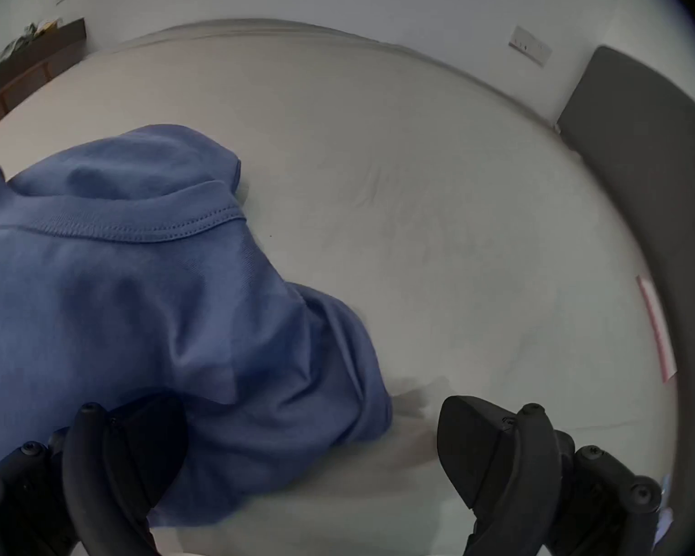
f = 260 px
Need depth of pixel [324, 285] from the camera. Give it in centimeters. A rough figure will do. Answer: 12 cm
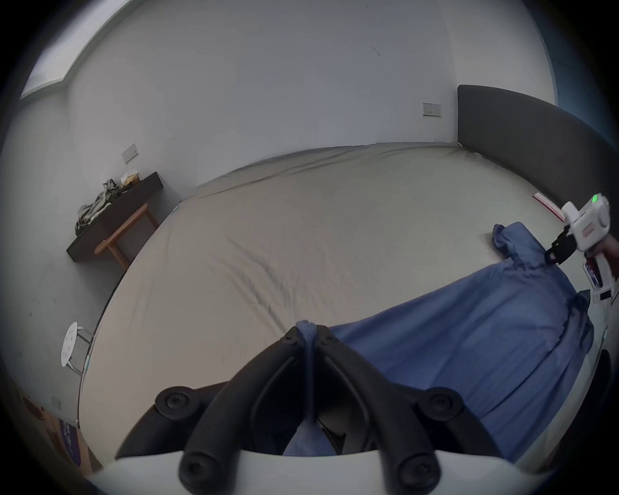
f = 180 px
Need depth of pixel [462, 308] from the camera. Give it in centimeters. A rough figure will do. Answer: 20 cm
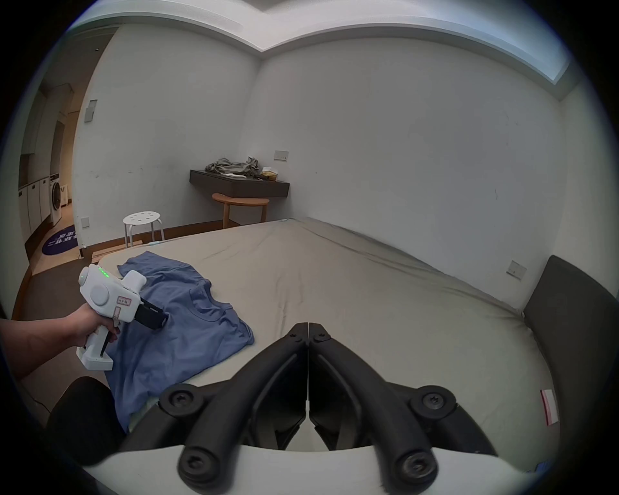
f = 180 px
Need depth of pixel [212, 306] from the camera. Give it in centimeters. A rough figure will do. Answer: 42 cm
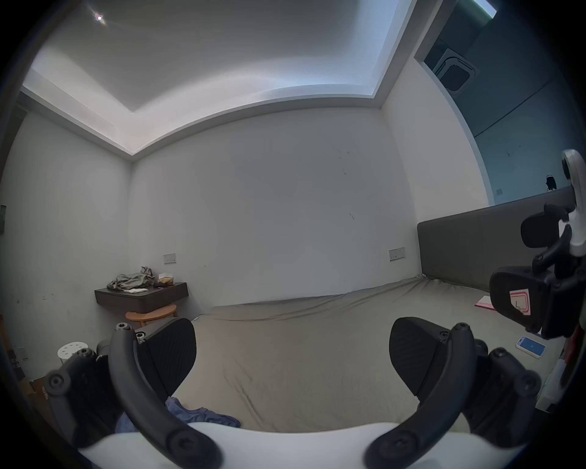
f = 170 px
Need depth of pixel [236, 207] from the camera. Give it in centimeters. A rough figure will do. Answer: 147 cm
